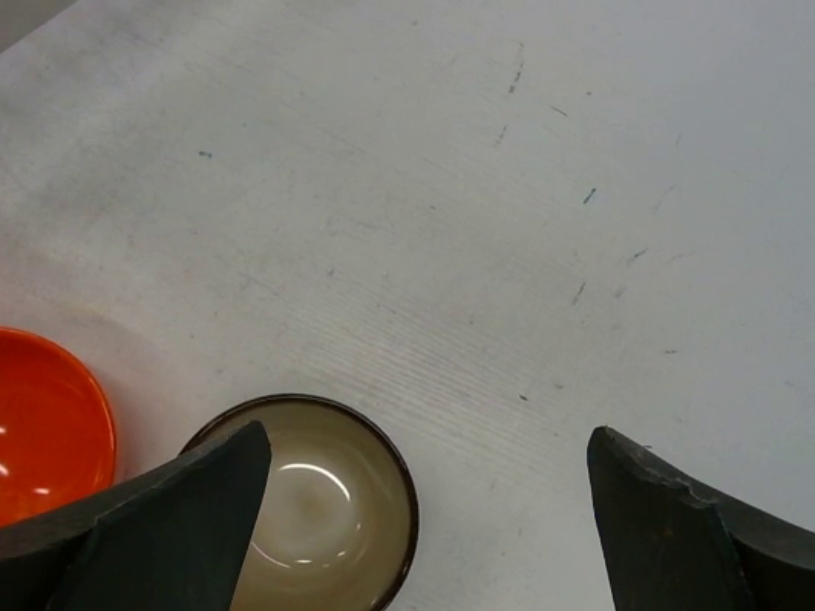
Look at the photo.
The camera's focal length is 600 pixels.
Looking through the camera, the orange bowl near (39, 426) is about 285 mm away.
Right now, the brown bowl near (334, 541) is 180 mm from the gripper tips.
To center on the orange bowl near (39, 426), the arm must translate left.
